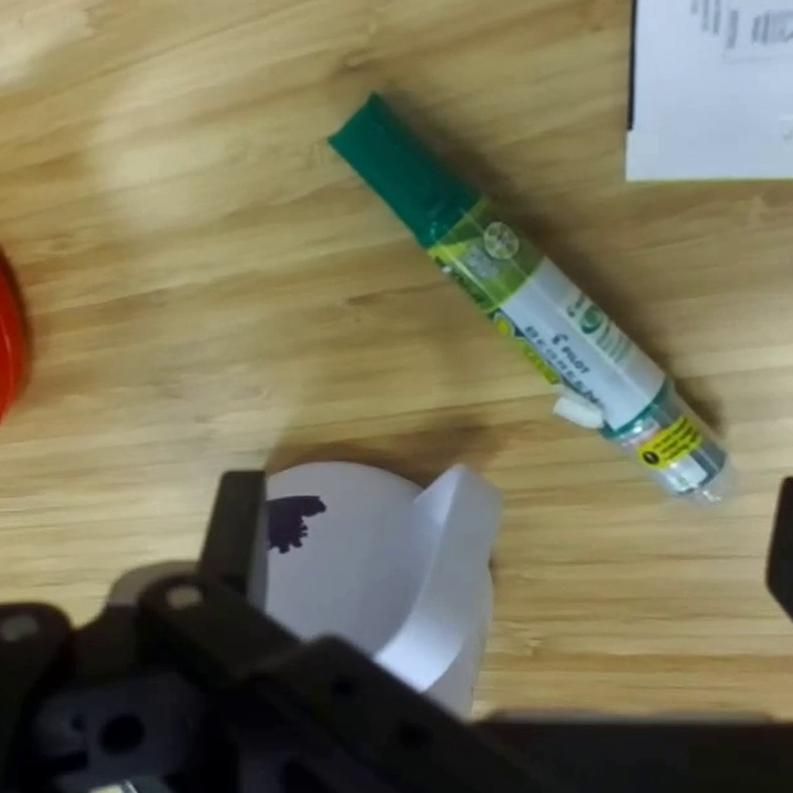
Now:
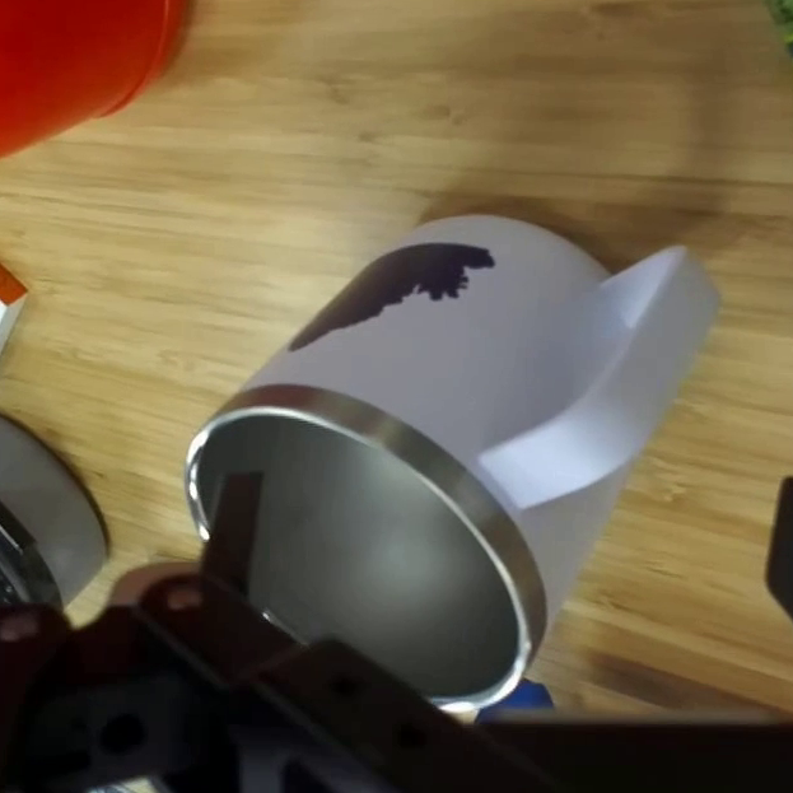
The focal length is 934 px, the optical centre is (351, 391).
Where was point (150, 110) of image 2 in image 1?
[11, 430]
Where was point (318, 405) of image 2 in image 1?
hidden
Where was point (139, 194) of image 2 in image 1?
[14, 499]
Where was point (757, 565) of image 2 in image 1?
[616, 691]
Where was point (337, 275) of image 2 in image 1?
hidden
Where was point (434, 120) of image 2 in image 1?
[251, 397]
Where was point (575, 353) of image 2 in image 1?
[403, 566]
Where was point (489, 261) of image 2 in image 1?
[321, 506]
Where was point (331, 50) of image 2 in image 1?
[155, 360]
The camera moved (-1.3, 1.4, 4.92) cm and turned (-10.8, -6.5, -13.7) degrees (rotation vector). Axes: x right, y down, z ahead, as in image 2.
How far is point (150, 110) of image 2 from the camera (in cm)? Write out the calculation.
In image 1: (11, 430)
Lens distortion: small
Without the rotation = (11, 430) rotated by (10.8, 6.5, 13.7) degrees = (143, 188)
Parallax in y = 188 - 110 = 78 px
Pixels from centre = 188 - 391 = -203 px
Depth = (focal length × move down - pixels from centre × move ahead) / parallax = (934 × 1.4 - (-203) × 4.92) / 78 = (1307.6 - (-998.76)) / 78 = 2306.36 / 78 = 29.6 cm
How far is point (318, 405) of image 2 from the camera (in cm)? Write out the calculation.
In image 1: hidden, so can't triangulate
Depth ≈ 19.0 cm
